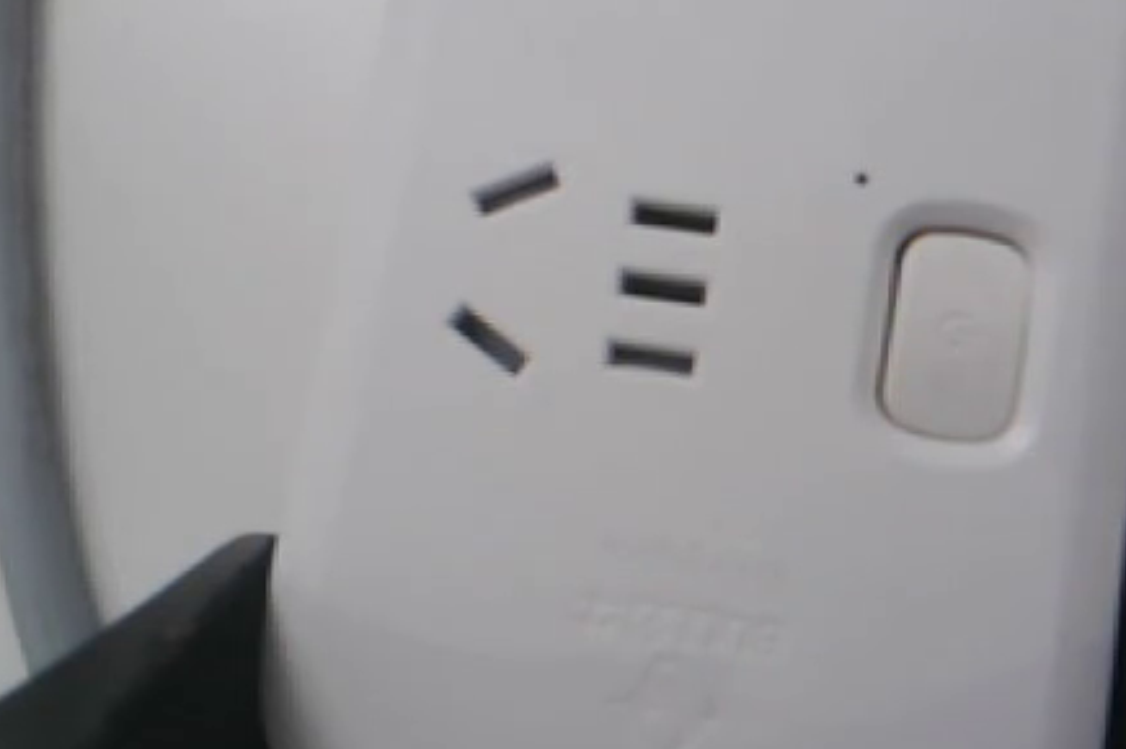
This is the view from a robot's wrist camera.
1. At what distance from the camera does the power strip at (698,564) appear? A rough figure will do.
4 inches
2. i need the depth for the switch at (951,378)
A rough figure will do.
4 inches
